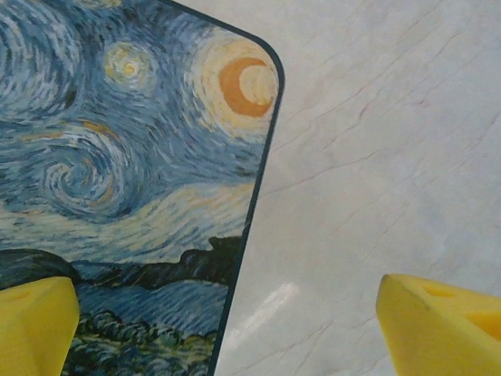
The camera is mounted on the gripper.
Query: From the jaws, how far left or right is the dark-blue painted tin at pixel x=101, y=140 (metres)? Roughly is fine. Use a full sentence.
Result: The left/right gap between the gripper fingers and the dark-blue painted tin at pixel x=101, y=140 measures 0.03 metres to the left.
Query: What distance separates the dark-blue painted tin at pixel x=101, y=140 from the camera (metres)? Roughly is fine. Use a full sentence.
Result: The camera sees the dark-blue painted tin at pixel x=101, y=140 at a depth of 0.10 metres.
